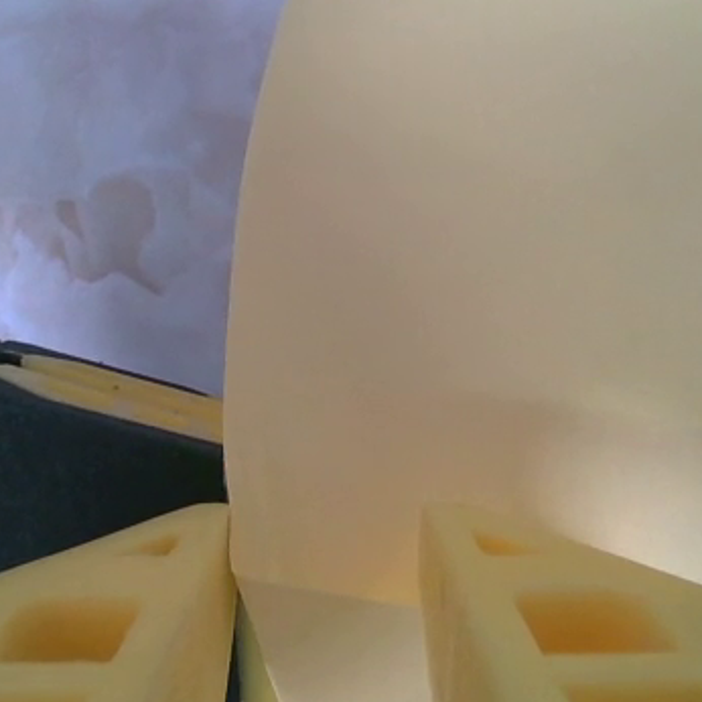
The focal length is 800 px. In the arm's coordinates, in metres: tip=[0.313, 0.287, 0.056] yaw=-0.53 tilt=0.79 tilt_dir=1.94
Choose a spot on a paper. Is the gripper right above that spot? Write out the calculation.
Paper: pixel (605, 199)
Going straight down, the gripper lands at: (330, 541)
Gap right in the picture ≈ 0.018 m
Gap up in the picture ≈ 0.041 m
Picture right, in the arm's axes = (cos(yaw), sin(yaw)) = (cos(-0.53), sin(-0.53)) = (0.863, -0.506)
Picture up, in the arm's axes = (-sin(yaw), cos(yaw)) = (0.506, 0.863)
Move = gap right × picture right + gap up × picture up = 0.018 × (0.863, -0.506) + 0.041 × (0.506, 0.863) = (0.036, 0.026) m
New position = tip + move = (0.313, 0.287) + (0.036, 0.026) = (0.349, 0.313) m
Distance to move = √(0.036² + 0.026²) = 0.044 m
Lined up (within 0.02 m)? 0.044 ≥ 0.02, so no
